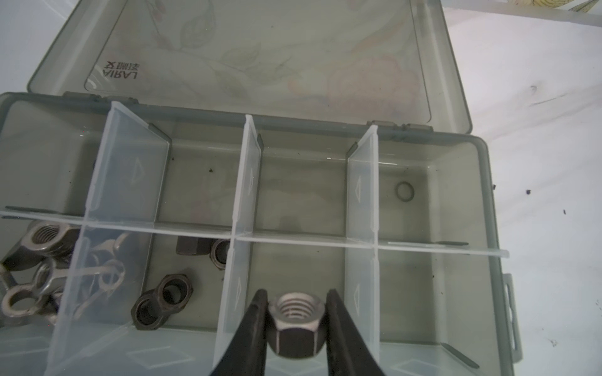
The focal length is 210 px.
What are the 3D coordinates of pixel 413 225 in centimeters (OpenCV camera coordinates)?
(9.1, 3.1, 16.7)

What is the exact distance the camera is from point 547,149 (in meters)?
0.188

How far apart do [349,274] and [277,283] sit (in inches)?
2.04

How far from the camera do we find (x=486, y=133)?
0.619 ft

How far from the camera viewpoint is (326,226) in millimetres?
164

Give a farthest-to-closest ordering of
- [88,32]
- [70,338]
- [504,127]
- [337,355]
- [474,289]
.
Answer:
[504,127] > [88,32] > [474,289] > [70,338] > [337,355]

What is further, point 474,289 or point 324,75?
point 324,75

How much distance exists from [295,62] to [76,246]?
0.191m

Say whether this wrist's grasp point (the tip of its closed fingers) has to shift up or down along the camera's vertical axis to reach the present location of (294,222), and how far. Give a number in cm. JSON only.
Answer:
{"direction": "up", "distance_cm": 2.2}

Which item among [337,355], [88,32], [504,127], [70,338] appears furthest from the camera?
[504,127]

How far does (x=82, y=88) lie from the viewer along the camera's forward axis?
156mm

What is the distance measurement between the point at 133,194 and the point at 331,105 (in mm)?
158

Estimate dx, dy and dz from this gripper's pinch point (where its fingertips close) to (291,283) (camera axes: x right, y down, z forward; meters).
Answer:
(-0.004, 0.018, 0.061)

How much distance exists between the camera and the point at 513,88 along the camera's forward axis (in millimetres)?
199

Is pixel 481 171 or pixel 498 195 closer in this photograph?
pixel 481 171

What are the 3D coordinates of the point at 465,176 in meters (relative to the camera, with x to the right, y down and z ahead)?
(0.113, -0.004, 0.142)

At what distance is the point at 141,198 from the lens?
14.1cm

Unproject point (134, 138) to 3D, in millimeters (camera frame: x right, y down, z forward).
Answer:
(-101, -25, 131)

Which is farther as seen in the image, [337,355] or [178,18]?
[178,18]

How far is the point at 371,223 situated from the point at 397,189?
74mm

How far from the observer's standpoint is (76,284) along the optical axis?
100mm

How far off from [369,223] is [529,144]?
19.0 cm

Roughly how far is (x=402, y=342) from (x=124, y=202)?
20.4 cm

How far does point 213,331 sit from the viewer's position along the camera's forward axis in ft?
0.482

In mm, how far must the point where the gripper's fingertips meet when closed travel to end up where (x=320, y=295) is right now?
68

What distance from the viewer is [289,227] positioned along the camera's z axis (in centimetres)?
16.2

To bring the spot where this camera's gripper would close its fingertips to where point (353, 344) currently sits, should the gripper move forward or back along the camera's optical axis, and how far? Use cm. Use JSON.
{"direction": "back", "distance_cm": 3.6}
